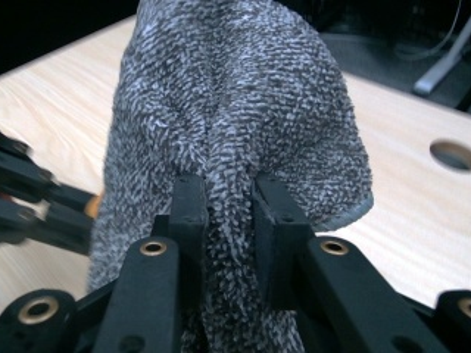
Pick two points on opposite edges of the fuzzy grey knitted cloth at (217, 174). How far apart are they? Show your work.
True size ≈ 10.4 cm
Edges: (107, 156), (371, 200)
Size in the image = √((371 - 107)² + (200 - 156)²) = 268 px
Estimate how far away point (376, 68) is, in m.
1.62
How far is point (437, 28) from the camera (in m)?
1.69
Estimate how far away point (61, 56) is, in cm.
50.3
